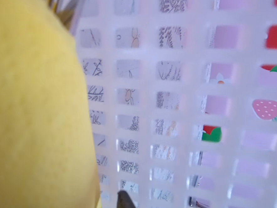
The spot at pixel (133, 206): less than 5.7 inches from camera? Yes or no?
yes
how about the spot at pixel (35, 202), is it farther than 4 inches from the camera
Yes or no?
no
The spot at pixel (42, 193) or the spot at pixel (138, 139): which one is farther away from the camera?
the spot at pixel (138, 139)
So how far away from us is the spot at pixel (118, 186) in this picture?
5.1 inches
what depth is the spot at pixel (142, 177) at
4.9 inches
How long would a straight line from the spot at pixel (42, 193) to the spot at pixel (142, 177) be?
2.6 inches
